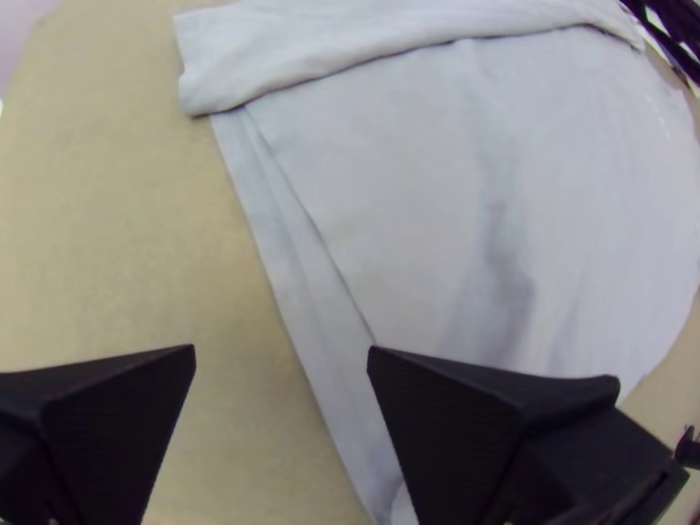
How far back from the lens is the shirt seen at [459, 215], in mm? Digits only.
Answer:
185
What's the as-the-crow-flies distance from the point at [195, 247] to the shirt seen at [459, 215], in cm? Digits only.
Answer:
14.9
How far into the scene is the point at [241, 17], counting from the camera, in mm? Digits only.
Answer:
207
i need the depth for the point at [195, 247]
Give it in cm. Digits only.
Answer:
16.8
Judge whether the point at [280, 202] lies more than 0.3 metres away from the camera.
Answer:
no
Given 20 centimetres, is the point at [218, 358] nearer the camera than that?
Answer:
yes
